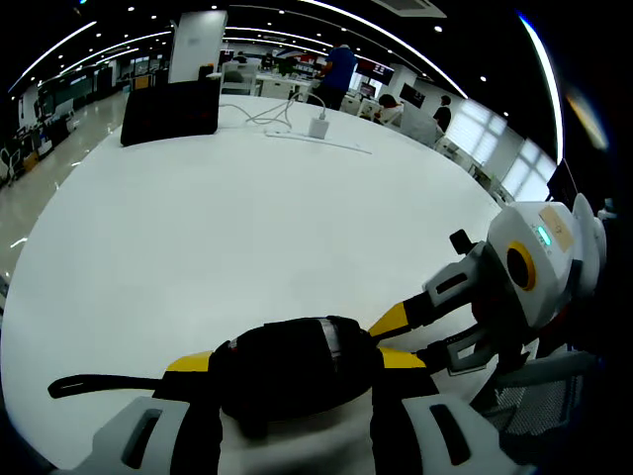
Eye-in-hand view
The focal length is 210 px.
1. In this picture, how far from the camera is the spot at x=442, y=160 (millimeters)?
1046mm
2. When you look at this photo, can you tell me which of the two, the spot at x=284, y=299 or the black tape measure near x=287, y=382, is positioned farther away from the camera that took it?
The spot at x=284, y=299
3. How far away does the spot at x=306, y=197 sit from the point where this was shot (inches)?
11.4in
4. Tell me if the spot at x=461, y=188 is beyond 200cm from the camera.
Nope
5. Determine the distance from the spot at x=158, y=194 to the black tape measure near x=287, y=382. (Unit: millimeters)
266mm
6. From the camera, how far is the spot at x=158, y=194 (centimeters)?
21.9cm
